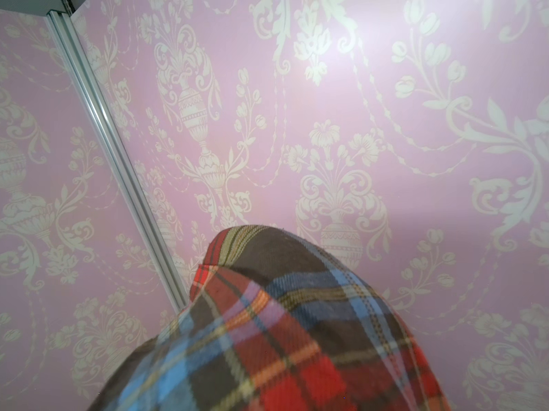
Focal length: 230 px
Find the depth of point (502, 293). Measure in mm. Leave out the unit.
308
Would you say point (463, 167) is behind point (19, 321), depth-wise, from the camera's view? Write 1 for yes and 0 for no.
0
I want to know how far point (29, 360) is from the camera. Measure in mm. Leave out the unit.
561
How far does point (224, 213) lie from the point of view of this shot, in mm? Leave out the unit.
564
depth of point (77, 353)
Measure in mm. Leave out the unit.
623
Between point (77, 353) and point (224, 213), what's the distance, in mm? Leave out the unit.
494
